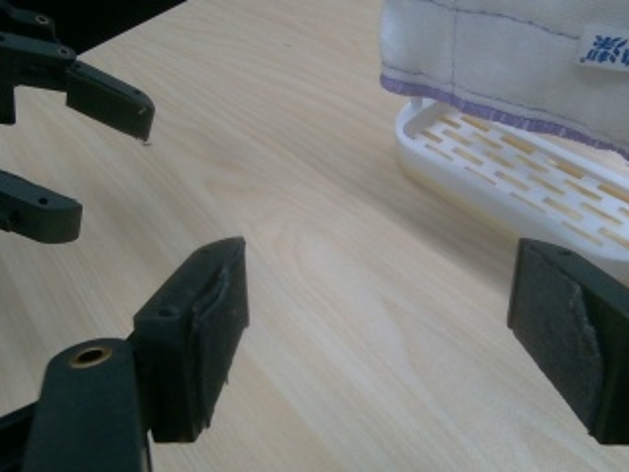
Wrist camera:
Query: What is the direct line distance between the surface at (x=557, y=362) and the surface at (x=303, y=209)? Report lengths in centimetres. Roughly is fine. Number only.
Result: 20
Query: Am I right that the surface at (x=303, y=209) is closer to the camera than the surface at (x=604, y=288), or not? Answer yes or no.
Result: no
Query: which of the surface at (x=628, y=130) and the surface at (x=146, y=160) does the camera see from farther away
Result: surface at (x=146, y=160)
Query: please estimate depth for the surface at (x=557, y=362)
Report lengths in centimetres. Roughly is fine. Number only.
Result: 8
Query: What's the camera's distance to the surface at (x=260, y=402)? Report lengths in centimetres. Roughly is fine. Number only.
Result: 20
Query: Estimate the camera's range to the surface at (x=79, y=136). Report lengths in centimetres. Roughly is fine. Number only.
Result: 37
